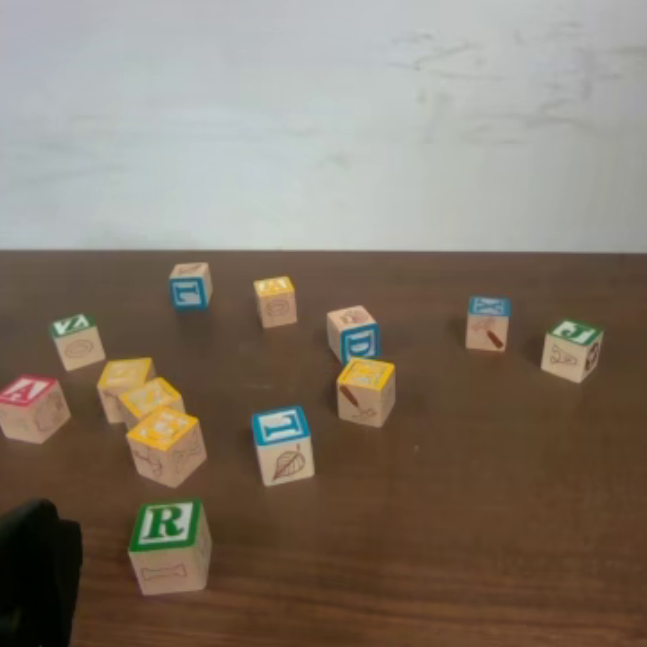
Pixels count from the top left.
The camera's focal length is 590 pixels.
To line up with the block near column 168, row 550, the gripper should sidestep left.
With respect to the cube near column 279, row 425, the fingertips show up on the right side of the frame.
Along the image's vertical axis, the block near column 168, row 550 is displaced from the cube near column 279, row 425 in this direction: down.
